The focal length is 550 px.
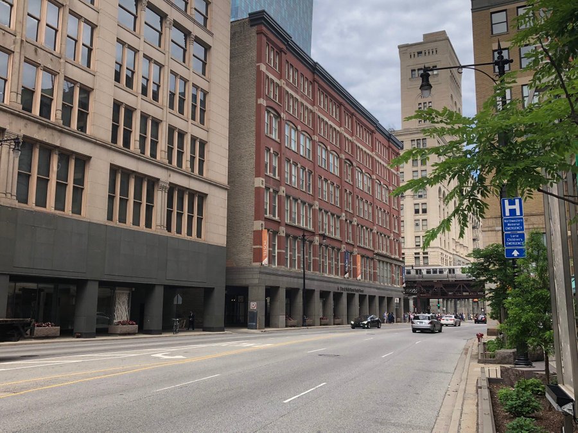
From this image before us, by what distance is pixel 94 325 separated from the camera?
3469cm

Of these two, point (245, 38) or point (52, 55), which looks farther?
point (245, 38)

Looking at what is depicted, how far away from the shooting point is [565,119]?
6.79 meters

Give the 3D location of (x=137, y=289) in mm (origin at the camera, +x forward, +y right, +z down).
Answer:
(44938, -12463, 6008)

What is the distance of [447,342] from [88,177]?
81.9 ft

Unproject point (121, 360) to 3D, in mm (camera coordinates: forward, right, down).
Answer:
(18969, -5795, 5005)

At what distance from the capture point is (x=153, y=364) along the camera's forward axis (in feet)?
59.4

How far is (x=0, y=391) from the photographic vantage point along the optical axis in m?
12.0

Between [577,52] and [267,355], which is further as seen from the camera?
[267,355]

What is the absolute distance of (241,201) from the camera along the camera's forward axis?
5519 cm

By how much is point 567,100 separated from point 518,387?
6.89 metres

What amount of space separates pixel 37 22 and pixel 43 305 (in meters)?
17.5

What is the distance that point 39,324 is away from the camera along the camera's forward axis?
105 ft

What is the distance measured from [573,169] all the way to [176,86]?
136 ft

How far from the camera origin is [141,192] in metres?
39.9

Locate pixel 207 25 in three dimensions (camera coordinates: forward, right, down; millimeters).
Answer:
(48938, -7317, -17045)

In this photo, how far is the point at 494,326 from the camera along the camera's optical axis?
45062 mm

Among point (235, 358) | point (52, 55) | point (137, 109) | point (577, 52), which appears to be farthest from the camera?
point (137, 109)

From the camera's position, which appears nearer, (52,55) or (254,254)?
(52,55)

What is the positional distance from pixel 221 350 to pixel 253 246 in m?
29.5

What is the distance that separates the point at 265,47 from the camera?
57719 millimetres

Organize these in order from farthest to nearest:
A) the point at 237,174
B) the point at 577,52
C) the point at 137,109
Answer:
1. the point at 237,174
2. the point at 137,109
3. the point at 577,52

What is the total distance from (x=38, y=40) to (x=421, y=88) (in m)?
25.2
